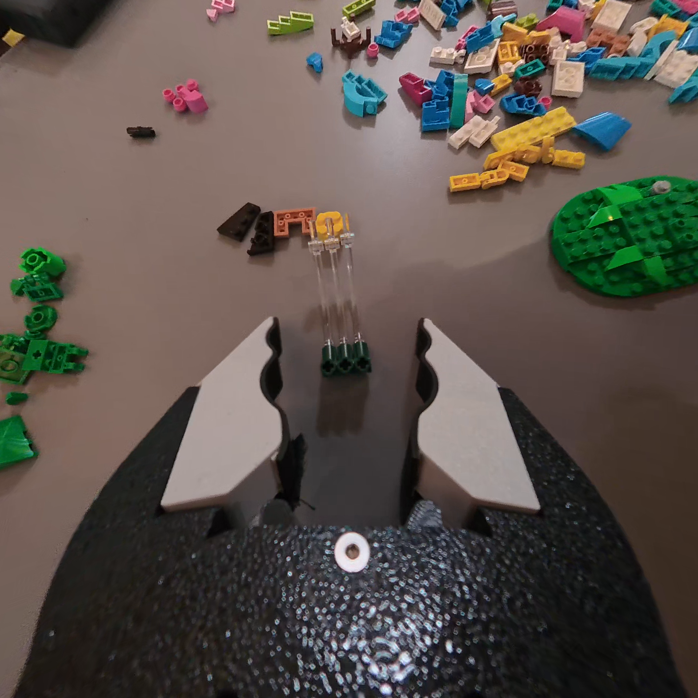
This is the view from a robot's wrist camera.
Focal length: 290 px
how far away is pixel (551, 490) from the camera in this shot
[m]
0.063

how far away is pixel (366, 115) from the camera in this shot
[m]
0.189

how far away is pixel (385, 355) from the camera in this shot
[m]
0.151

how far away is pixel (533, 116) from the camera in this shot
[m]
0.181

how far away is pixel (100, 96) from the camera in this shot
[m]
0.206

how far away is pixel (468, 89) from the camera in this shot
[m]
0.186

